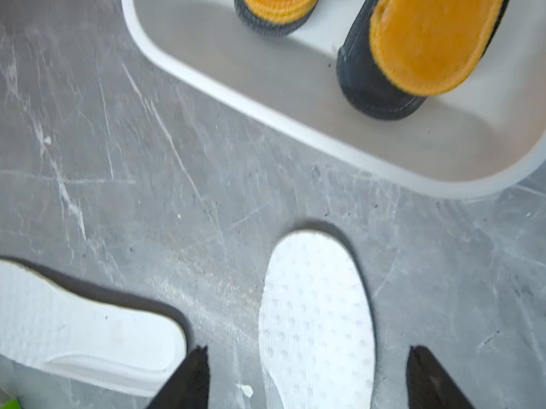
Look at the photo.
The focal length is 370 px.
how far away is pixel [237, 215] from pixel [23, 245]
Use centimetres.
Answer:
20 centimetres
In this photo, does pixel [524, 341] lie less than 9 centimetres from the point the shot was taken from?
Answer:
No
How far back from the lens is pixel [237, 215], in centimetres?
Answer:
28 centimetres
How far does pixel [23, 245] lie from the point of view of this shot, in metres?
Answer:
0.34 metres
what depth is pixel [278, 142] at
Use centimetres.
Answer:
27 centimetres
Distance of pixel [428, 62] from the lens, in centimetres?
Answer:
20 centimetres
